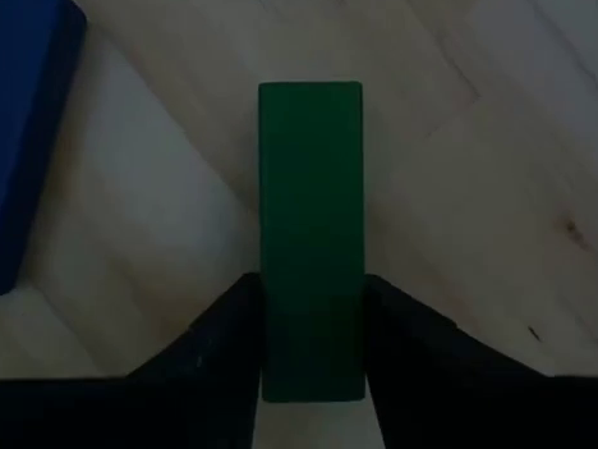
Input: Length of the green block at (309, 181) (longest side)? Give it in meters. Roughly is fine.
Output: 0.07 m
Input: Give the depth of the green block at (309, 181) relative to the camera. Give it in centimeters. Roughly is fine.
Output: 9 cm
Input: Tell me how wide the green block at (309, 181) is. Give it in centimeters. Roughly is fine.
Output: 2 cm
